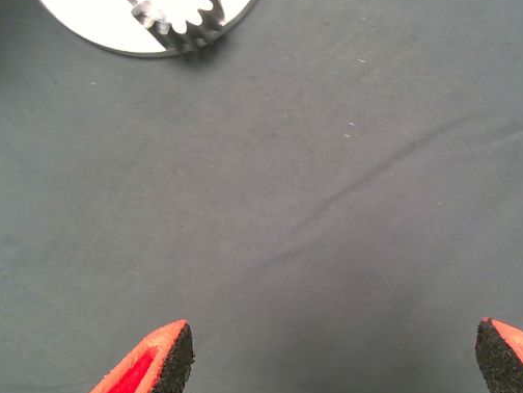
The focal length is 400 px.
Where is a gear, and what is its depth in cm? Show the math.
Pixel: (183, 15)
Edge pixels: (136, 18), (223, 18)
Span in the image = 223 - 136 = 87 px
Real span ~ 4.2 cm
Depth = focal length * real span / span in the image = 400 * 4.2 / 87 = 19.3 cm
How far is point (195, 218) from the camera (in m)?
0.22
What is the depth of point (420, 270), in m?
0.23
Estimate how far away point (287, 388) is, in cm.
23.4
